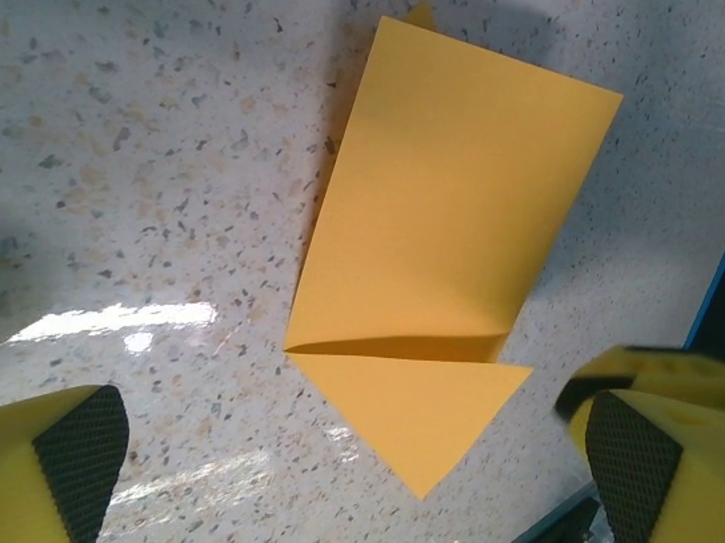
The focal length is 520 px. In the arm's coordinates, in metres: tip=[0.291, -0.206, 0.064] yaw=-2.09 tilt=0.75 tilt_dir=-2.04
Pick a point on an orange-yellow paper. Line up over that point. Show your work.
Orange-yellow paper: pixel (471, 144)
Where the gripper would land: (208, 292)
Offset right in the image: about 0.080 m
Offset up in the image: about 0.026 m
Image right, in the arm's axes = (cos(yaw), sin(yaw)) = (cos(-2.09), sin(-2.09)) = (-0.496, -0.868)
Image up, in the arm's axes = (-sin(yaw), cos(yaw)) = (0.868, -0.496)
Move = offset right * image right + offset up * image up = 0.080 * (-0.496, -0.868) + 0.026 * (0.868, -0.496) = (-0.017, -0.082) m
New position = tip + move = (0.291, -0.206) + (-0.017, -0.082) = (0.274, -0.288) m
Length of the move = sqrt((-0.017)^2 + (-0.082)^2) = 0.084 m
Lined up to begin with (within 0.02 m)? 0.084 >= 0.02, so no
